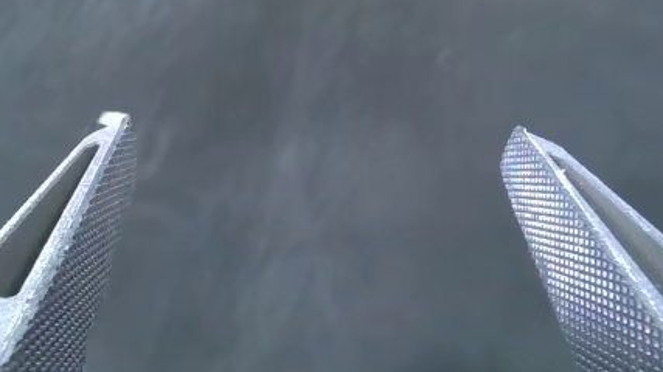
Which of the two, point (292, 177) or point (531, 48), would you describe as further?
point (531, 48)

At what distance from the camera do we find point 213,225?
1.136 ft

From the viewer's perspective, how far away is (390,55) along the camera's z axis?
1.303 feet

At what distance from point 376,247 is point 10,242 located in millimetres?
266

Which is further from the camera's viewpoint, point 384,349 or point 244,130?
point 244,130

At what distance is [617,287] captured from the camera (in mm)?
96

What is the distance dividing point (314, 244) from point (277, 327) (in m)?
0.06

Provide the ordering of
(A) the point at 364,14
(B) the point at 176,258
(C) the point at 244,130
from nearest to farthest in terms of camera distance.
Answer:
(B) the point at 176,258 → (C) the point at 244,130 → (A) the point at 364,14

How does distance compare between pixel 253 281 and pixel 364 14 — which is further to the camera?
pixel 364 14

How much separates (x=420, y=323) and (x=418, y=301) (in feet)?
0.04

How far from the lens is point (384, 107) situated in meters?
0.38

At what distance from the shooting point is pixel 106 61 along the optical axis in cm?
40.5

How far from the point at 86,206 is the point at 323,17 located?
35.0cm

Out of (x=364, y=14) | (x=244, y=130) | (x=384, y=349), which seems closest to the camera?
(x=384, y=349)

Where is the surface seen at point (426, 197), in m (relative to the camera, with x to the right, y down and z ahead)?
(0.063, 0.008, 0.348)

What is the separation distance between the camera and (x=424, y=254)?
332mm

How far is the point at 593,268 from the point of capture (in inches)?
4.03

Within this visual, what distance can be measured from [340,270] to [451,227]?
7.7cm

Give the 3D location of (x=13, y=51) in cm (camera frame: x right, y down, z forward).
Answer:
(-28.1, -11.8, 41.4)

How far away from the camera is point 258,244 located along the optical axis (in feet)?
1.12

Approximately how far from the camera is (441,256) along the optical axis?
332 millimetres

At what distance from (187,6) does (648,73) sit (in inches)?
14.27

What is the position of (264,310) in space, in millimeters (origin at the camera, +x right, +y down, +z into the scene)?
(-43, 80, 324)
